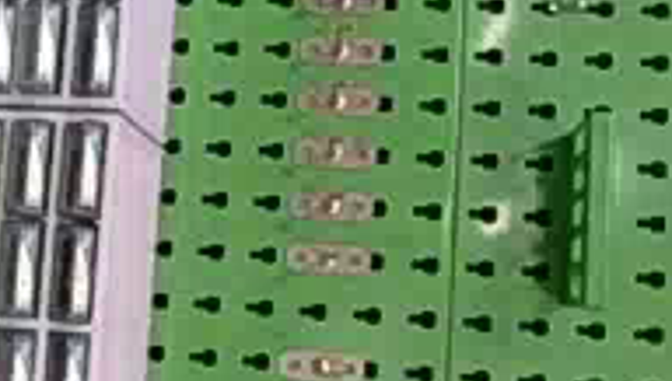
Input: What's the z-distance of the spot at pixel (439, 148) from the camera?
Options: 716 mm | 1284 mm | 399 mm | 2304 mm
Output: 716 mm
Input: Tell me the distance from the camera to the spot at pixel (456, 50).
Options: 730 mm | 75 mm | 341 mm | 159 mm
Output: 730 mm
Input: How far is the spot at pixel (173, 134) from where the picture was taken?
Options: 2273 mm | 1056 mm | 1550 mm | 720 mm
Output: 720 mm
Input: Depth estimate for the spot at pixel (491, 228), please.
Options: 1393 mm | 705 mm
Output: 705 mm
Input: What distance is there between the spot at pixel (173, 134) and the spot at pixel (491, 228)?
Options: 310 mm | 611 mm | 157 mm | 1206 mm
Output: 310 mm
Input: For this image, determine the depth of the spot at pixel (362, 40).
Options: 459 mm | 731 mm | 288 mm | 1163 mm
Output: 731 mm
Input: Distance of the spot at pixel (379, 29) from the lens?
Options: 733 mm | 1583 mm
Output: 733 mm
Input: Estimate the camera's range to the spot at pixel (540, 120).
Options: 719 mm | 453 mm
Output: 719 mm
